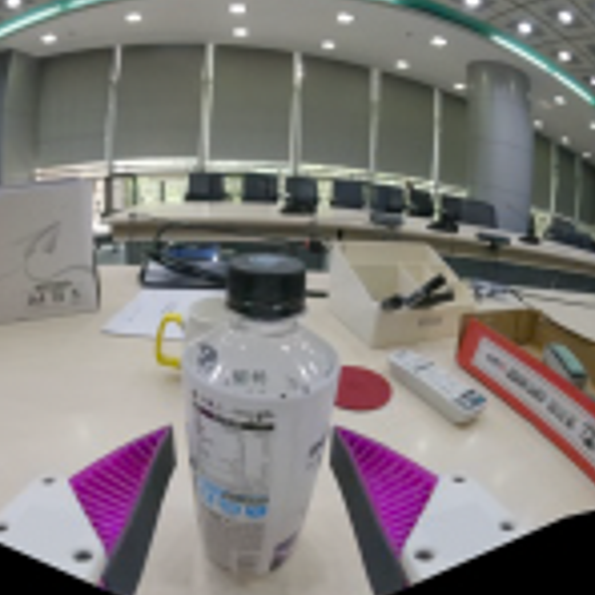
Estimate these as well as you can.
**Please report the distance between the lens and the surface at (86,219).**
Around 46.5 cm

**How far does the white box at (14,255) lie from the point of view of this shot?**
Around 40.6 cm

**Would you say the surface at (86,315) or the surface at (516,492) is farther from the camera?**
The surface at (86,315)

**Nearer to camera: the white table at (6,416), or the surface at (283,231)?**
The white table at (6,416)

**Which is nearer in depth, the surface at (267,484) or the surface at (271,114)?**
The surface at (267,484)

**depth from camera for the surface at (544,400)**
Around 31.4 cm

